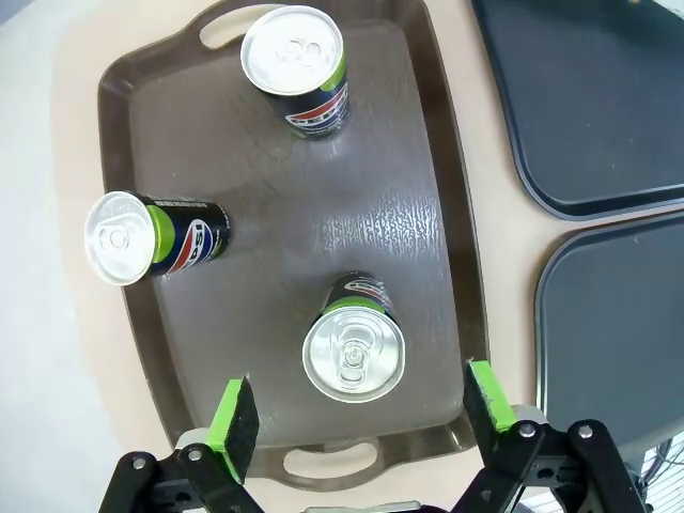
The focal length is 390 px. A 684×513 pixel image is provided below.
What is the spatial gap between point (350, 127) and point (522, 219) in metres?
0.156

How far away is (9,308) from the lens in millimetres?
330

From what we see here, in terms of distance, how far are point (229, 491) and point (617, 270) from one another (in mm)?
352

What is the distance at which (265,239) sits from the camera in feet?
0.986

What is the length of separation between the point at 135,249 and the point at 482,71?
11.23 inches

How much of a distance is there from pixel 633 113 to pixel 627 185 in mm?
71

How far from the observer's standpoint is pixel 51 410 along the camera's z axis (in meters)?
0.345

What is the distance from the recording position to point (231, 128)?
0.290 metres

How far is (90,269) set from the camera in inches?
12.39

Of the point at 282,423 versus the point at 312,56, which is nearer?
the point at 312,56

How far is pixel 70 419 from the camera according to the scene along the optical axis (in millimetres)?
344

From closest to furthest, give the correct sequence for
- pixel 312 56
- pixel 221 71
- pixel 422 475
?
1. pixel 312 56
2. pixel 221 71
3. pixel 422 475

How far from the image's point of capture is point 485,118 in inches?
11.09

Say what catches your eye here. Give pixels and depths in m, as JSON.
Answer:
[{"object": "brown tray", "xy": [418, 191], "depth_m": 0.290}]

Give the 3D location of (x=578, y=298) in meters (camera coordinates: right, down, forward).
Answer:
(0.207, 0.032, 0.295)

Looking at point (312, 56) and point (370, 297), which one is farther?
point (370, 297)

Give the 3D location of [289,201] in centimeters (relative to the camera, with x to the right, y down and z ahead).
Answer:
(-4.1, -4.7, 29.6)

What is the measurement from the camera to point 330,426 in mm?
320
